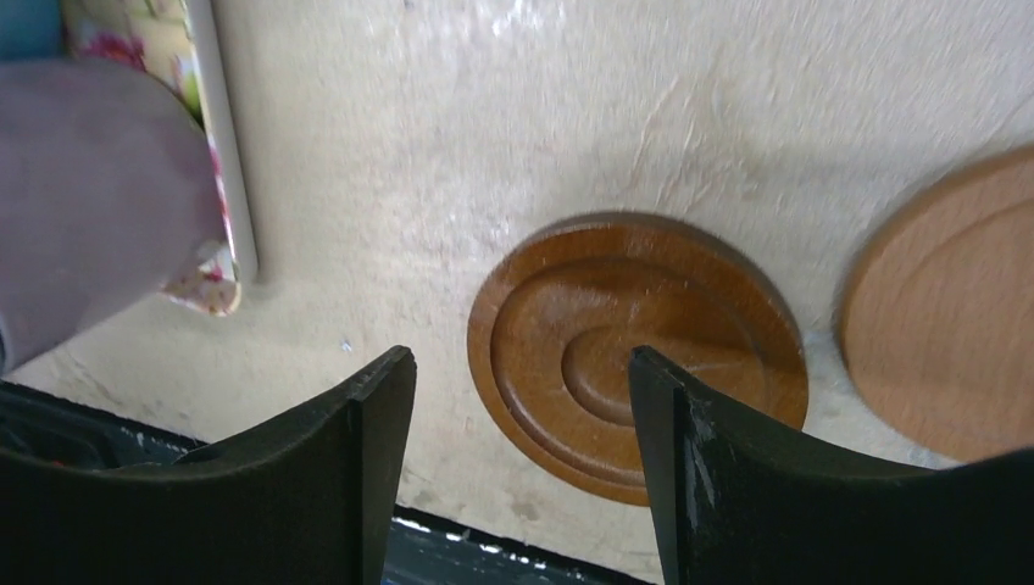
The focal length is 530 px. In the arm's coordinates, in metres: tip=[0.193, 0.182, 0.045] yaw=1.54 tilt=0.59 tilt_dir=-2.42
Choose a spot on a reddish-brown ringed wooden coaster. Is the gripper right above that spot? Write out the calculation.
Reddish-brown ringed wooden coaster: pixel (618, 280)
Spot straight below the gripper: (556, 313)
Gap right in the image ~ 0.020 m
Gap up in the image ~ 0.016 m
Image right, in the arm's axes = (cos(yaw), sin(yaw)) = (cos(1.54), sin(1.54)) = (0.031, 1.000)
Image up, in the arm's axes = (-sin(yaw), cos(yaw)) = (-1.000, 0.031)
Move = gap right * image right + gap up * image up = 0.020 * (0.031, 1.000) + 0.016 * (-1.000, 0.031) = (-0.015, 0.020) m
Goal = tip + move = (0.193, 0.182) + (-0.015, 0.020) = (0.178, 0.202) m
Distance to move = sqrt((-0.015)**2 + 0.020**2) = 0.025 m
Lined up (within 0.02 m)? 0.025 >= 0.02, so no
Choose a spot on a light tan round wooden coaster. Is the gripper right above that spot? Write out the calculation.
Light tan round wooden coaster: pixel (938, 304)
Spot straight below the gripper: (556, 313)
Gap right in the image ~ 0.099 m
Gap up in the image ~ 0.022 m
Image right, in the arm's axes = (cos(yaw), sin(yaw)) = (cos(1.54), sin(1.54)) = (0.031, 1.000)
Image up, in the arm's axes = (-sin(yaw), cos(yaw)) = (-1.000, 0.031)
Move = gap right * image right + gap up * image up = 0.099 * (0.031, 1.000) + 0.022 * (-1.000, 0.031) = (-0.019, 0.100) m
Goal = tip + move = (0.193, 0.182) + (-0.019, 0.100) = (0.174, 0.282) m
Distance to move = sqrt((-0.019)**2 + 0.100**2) = 0.102 m
Lined up (within 0.02 m)? 0.102 >= 0.02, so no
